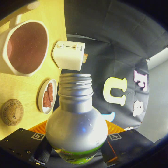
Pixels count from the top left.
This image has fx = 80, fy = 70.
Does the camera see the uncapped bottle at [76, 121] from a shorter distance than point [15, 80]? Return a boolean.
True
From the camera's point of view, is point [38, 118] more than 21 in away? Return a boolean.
False
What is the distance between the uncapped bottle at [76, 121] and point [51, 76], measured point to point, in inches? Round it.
Around 15 in.
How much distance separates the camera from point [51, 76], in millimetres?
Around 398 mm.
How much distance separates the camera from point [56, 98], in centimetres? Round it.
Around 61 cm.
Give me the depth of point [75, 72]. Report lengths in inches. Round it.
Around 28 in.
